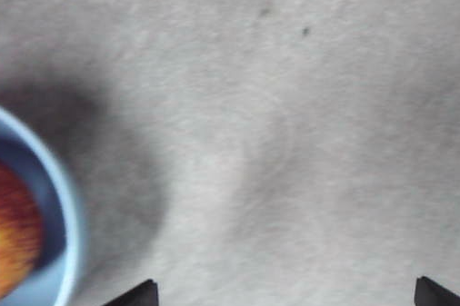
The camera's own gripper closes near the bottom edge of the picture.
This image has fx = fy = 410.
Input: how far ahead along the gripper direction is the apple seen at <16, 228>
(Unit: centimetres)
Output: 4.5cm or so.
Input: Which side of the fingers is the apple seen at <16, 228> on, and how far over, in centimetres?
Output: For the apple seen at <16, 228>: 10.9cm to the left.
